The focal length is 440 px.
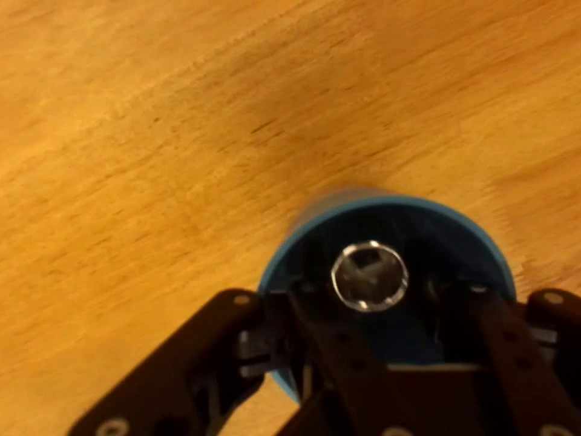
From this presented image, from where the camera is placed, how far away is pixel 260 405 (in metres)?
0.102

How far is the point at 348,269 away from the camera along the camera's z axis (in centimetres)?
15.3

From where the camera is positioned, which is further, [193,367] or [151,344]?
[151,344]

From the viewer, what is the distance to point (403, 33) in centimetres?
19.0

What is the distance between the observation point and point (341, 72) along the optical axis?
19.4 centimetres

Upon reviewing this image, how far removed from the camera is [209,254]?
8.44 inches

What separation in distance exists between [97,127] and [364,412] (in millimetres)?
177

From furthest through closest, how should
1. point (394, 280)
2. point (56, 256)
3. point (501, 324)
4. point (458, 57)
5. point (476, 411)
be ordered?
point (56, 256)
point (458, 57)
point (394, 280)
point (501, 324)
point (476, 411)

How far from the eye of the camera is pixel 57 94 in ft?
0.646

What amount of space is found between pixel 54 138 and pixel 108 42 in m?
0.050

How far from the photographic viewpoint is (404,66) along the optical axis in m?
0.193

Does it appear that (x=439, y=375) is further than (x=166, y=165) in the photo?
No

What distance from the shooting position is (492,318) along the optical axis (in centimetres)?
10.6

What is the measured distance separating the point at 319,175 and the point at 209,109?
2.26 inches

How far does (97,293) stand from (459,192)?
18.1 centimetres

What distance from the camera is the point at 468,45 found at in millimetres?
191

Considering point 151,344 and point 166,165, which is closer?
point 166,165

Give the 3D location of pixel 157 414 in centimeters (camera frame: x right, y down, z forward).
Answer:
(-2.4, 3.6, 8.0)

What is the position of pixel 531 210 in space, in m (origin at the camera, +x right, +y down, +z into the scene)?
(0.113, -0.004, 0.208)

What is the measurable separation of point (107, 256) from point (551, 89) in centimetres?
21.7

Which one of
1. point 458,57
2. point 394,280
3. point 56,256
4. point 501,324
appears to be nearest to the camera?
point 501,324

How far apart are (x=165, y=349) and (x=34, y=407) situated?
7.46 inches

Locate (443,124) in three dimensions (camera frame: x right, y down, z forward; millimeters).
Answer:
(69, -42, 199)
